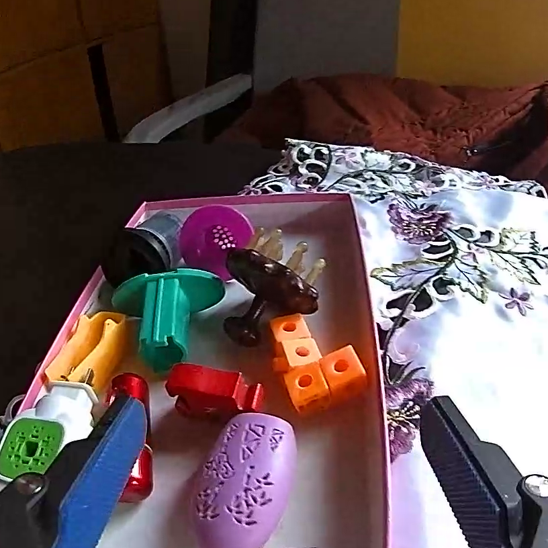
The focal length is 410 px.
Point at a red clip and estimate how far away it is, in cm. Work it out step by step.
Position in the image: (211, 388)
Edge pixels: (165, 385), (261, 403)
Apparent span = √((261 − 165)² + (403 − 385)²) = 98 px
Real span ≈ 4.9 cm
Depth = focal length × real span / apparent span = 410 × 4.9 / 98 = 20.5 cm
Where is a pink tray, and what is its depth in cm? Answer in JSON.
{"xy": [379, 422], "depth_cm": 18.3}
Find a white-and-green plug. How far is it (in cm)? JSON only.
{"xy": [43, 435], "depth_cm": 16.2}
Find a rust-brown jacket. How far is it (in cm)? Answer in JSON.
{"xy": [420, 119], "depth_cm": 67.9}
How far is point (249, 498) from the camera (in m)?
0.153
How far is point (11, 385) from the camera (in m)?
0.241
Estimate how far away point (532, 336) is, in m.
0.248
